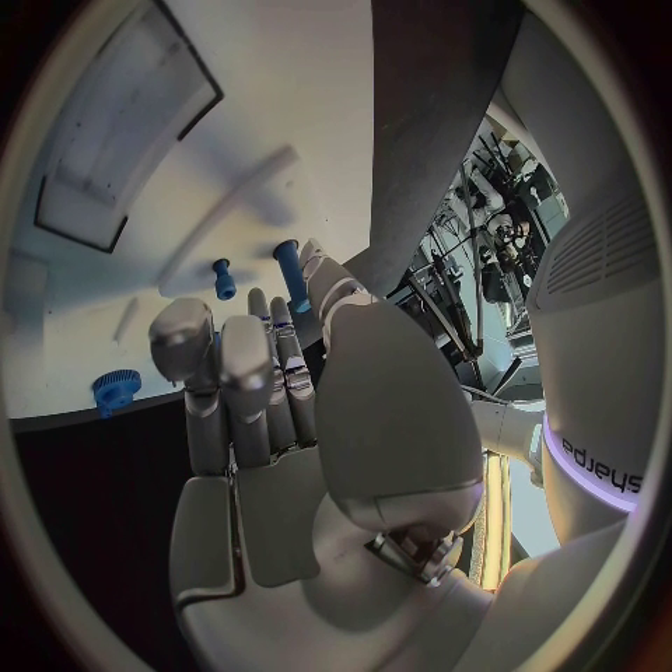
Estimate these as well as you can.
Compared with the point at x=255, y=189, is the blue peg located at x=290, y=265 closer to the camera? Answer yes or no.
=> No
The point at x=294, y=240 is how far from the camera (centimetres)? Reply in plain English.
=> The range from the camera to the point at x=294, y=240 is 14.0 cm.
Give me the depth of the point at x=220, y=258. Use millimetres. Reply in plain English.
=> The range from the camera to the point at x=220, y=258 is 108 mm.
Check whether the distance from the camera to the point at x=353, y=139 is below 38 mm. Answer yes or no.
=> No
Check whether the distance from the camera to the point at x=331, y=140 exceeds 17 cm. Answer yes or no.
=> No
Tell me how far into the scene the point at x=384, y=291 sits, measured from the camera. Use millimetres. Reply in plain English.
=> The distance from the camera to the point at x=384, y=291 is 572 mm.
